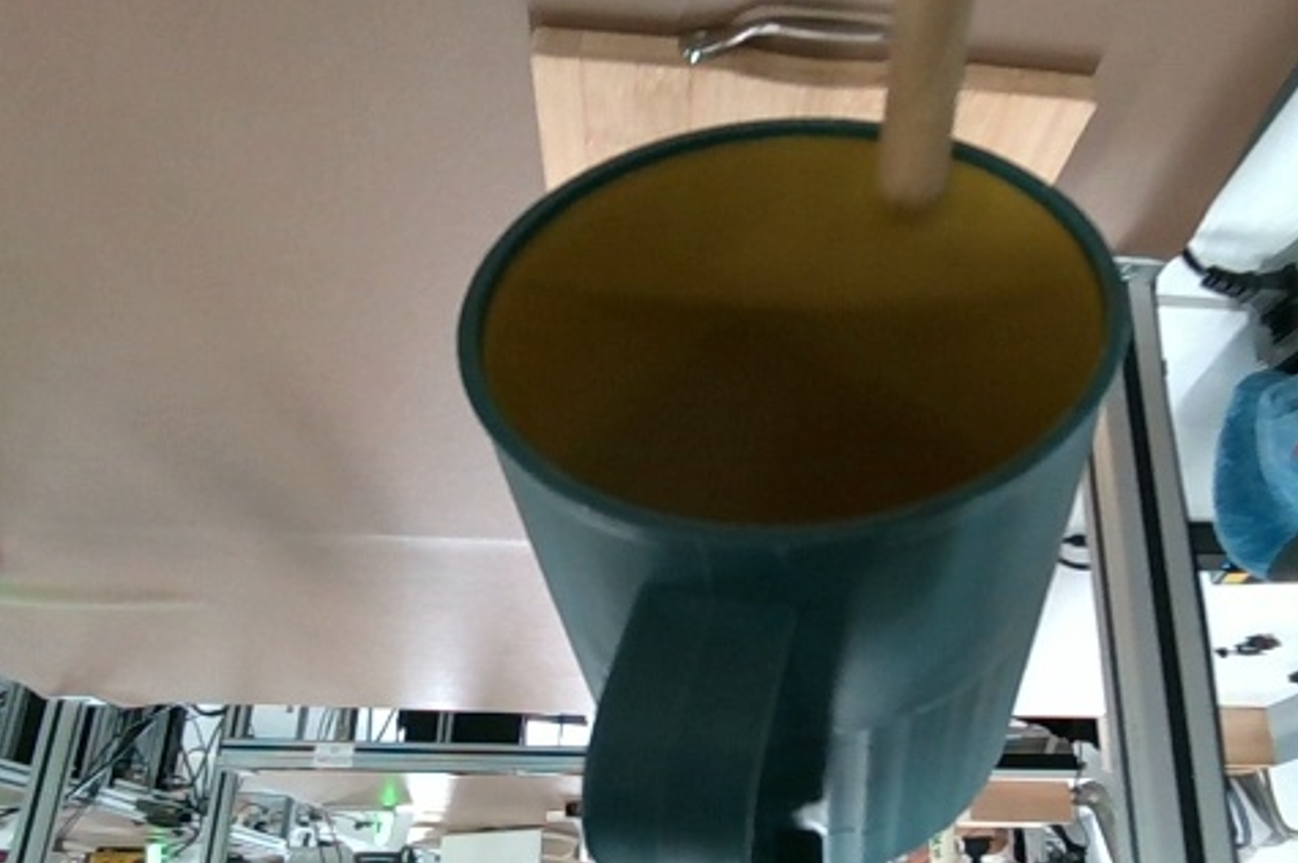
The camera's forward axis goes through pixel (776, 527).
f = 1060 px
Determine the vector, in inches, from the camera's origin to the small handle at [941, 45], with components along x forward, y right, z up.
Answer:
(5.7, 0.9, 2.6)
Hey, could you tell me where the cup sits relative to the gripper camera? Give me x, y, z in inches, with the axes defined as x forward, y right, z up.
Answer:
(8.0, 0.1, 0.9)
